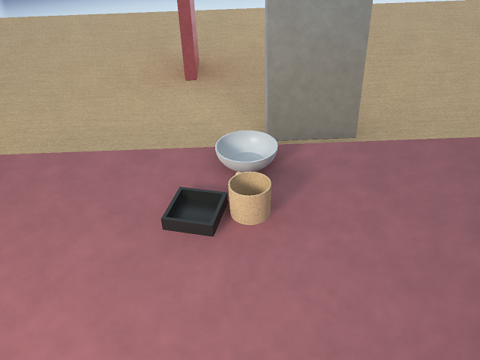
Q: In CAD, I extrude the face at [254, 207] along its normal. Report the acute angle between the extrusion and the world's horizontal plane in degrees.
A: 1
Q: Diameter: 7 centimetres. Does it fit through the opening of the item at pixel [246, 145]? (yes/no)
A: Yes.
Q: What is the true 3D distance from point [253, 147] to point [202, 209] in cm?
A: 23
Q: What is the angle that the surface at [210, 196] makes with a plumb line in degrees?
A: 1
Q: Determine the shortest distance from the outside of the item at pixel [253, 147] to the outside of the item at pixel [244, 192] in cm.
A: 4
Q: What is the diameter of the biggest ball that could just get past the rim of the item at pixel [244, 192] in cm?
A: 7
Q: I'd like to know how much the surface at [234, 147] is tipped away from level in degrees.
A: 49
